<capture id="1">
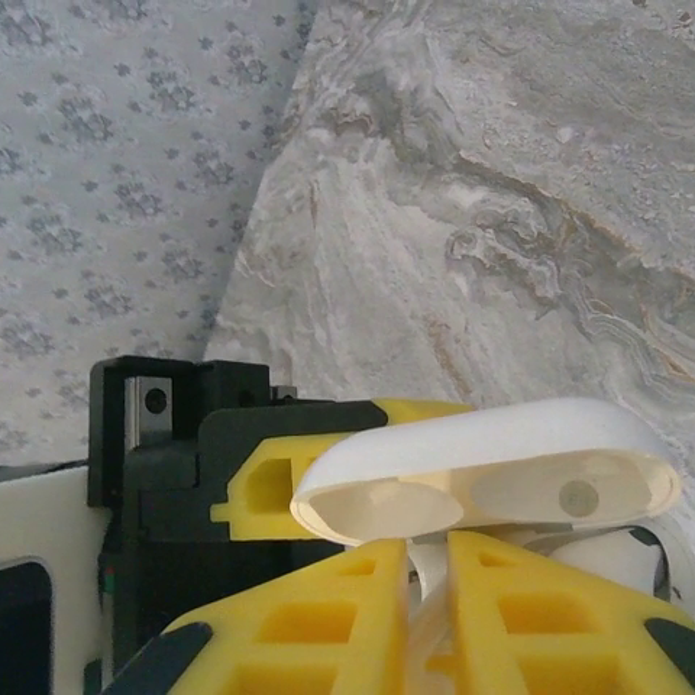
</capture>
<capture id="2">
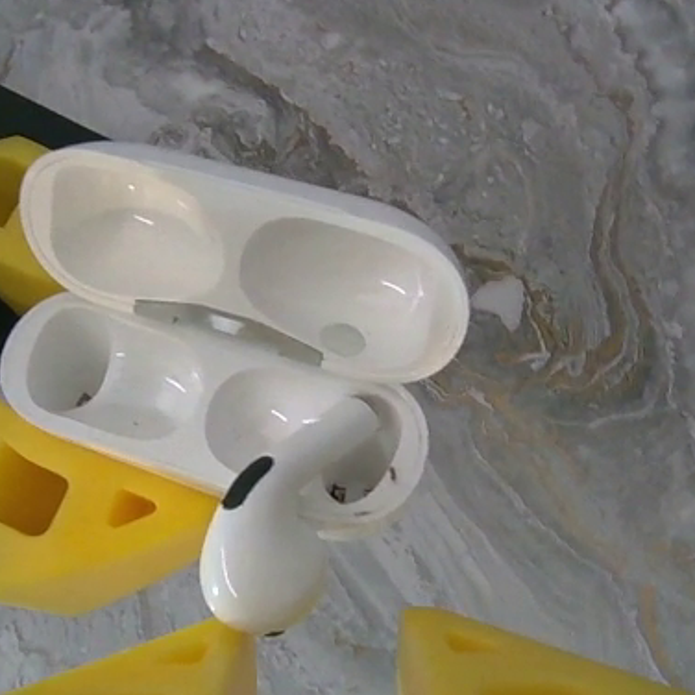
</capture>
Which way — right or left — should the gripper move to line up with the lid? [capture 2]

left

